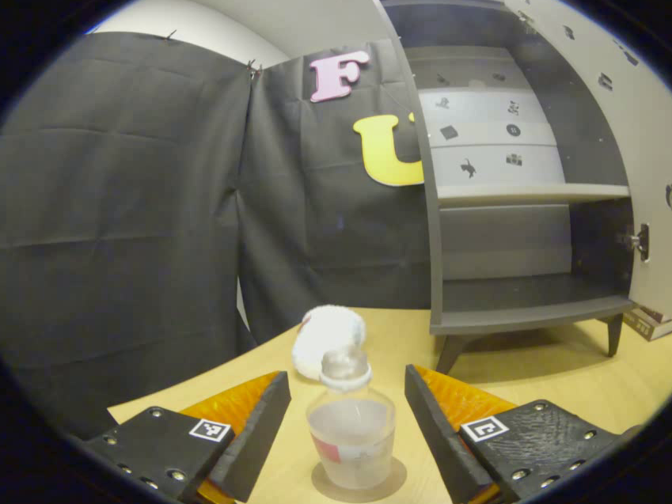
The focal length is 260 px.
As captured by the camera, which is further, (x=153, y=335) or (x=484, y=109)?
(x=153, y=335)

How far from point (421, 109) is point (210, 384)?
25.61 inches

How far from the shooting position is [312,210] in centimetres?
89.9

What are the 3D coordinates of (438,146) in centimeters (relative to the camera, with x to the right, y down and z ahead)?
(26.9, -31.5, 57.5)

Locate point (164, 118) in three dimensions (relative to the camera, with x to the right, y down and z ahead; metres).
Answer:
(-0.677, -0.578, 0.679)

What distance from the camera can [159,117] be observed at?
66.0 centimetres

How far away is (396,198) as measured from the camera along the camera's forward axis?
0.775 metres

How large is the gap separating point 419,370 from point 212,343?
89.4 cm

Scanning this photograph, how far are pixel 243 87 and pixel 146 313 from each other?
4.095 feet

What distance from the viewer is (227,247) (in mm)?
904

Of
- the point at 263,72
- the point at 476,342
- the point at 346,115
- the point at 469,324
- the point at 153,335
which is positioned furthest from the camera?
the point at 263,72

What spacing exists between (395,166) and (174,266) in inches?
32.71

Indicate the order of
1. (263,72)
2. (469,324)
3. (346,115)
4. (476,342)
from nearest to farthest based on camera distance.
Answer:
(469,324)
(476,342)
(346,115)
(263,72)

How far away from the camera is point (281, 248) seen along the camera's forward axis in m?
0.942

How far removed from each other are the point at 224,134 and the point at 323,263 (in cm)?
76.2

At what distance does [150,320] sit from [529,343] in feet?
3.457

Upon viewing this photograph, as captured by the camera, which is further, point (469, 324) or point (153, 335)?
point (153, 335)

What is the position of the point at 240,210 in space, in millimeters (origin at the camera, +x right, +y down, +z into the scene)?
(-387, -185, 956)

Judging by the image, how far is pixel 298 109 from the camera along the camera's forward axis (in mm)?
920

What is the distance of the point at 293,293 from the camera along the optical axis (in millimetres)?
938

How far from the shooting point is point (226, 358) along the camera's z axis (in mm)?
840

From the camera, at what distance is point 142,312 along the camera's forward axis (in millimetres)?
619

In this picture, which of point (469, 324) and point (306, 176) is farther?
point (306, 176)
